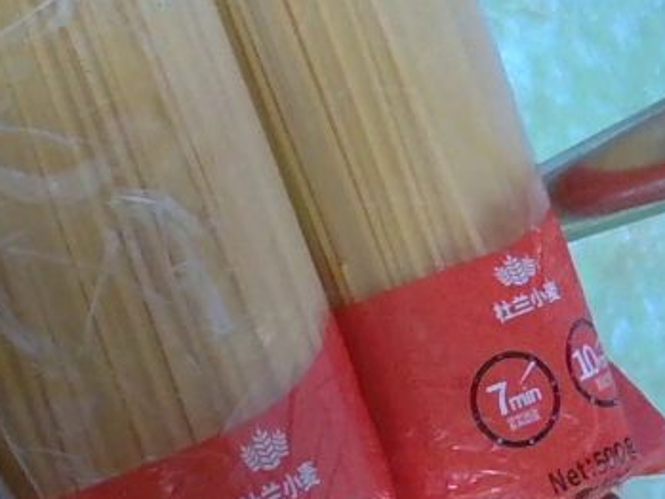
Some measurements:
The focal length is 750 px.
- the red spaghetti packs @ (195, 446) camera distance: 11.6cm.
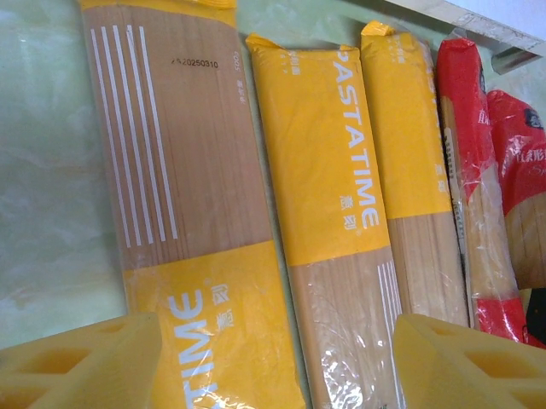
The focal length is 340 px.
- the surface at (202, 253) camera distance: 16.7cm.
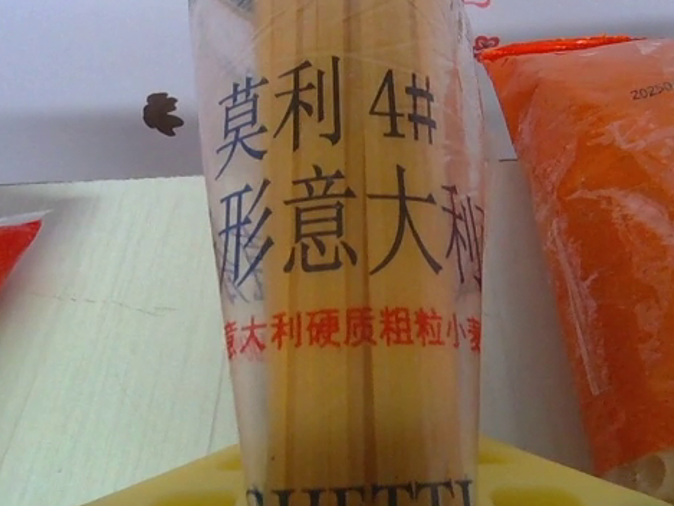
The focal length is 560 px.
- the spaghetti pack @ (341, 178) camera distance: 5.9cm.
